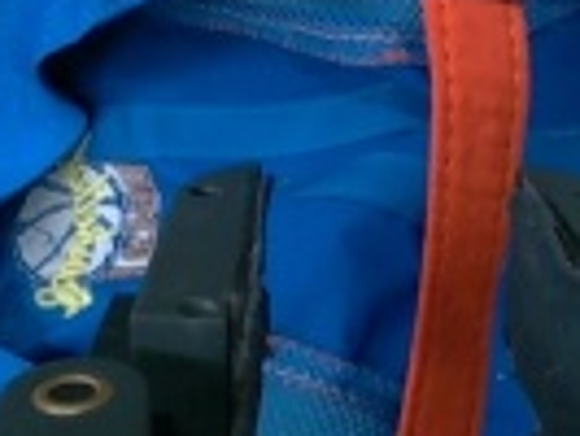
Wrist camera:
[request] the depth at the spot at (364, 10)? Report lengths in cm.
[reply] 20.6 centimetres or so.
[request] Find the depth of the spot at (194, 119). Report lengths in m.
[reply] 0.228 metres, roughly.
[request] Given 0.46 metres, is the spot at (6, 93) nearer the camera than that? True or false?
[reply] True
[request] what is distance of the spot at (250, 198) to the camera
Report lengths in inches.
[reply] The depth is 3.9 inches.
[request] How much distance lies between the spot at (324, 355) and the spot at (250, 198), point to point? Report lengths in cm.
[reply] The distance is about 8.3 centimetres.
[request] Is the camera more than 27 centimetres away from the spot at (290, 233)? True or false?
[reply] False
